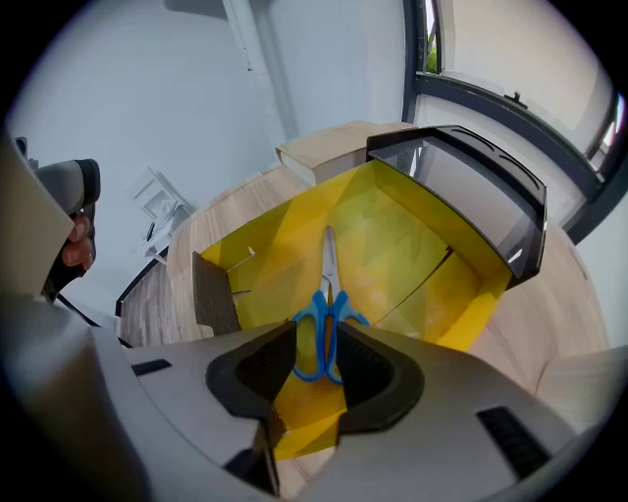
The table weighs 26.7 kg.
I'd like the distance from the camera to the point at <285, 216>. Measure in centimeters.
16.6 cm
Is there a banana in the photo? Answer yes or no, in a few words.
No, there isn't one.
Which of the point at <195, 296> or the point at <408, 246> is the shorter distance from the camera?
the point at <195, 296>
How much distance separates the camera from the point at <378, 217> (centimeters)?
17.5 cm
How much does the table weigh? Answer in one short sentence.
The table weighs 26.7 kg.
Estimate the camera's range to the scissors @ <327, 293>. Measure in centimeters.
13.5 cm
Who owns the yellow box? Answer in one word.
Unknown
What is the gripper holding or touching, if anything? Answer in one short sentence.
The gripper is holding a pair of scissors by their blue handles.
